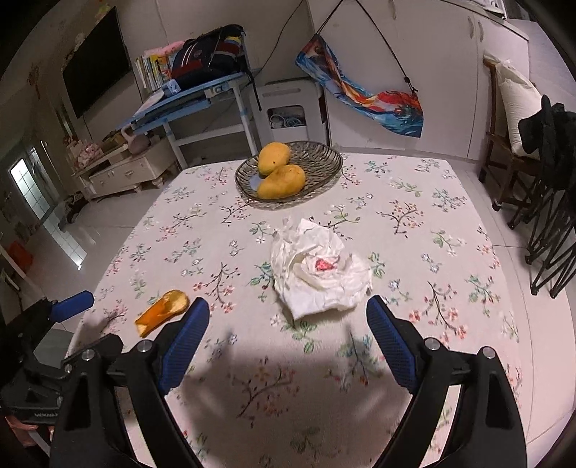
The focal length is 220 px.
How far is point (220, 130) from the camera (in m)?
1.158
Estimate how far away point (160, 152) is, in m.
1.272
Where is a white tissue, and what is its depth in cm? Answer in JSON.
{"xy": [315, 278], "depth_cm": 14.3}
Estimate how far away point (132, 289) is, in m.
0.217
